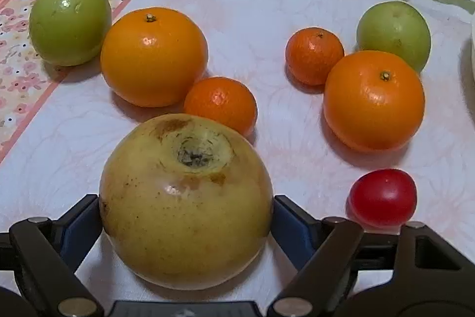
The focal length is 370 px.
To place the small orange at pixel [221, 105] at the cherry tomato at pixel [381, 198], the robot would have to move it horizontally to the right in the image.
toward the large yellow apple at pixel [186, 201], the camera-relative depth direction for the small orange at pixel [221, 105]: closer
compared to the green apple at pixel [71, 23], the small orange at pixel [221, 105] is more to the right in this shot.
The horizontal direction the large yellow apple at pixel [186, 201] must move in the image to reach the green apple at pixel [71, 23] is left.
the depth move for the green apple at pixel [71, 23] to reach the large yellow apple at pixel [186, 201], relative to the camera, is closer
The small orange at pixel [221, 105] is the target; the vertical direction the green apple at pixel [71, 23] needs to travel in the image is down.
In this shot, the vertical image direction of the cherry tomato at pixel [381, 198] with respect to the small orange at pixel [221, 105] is down.
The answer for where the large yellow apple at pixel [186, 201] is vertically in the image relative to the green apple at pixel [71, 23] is down.
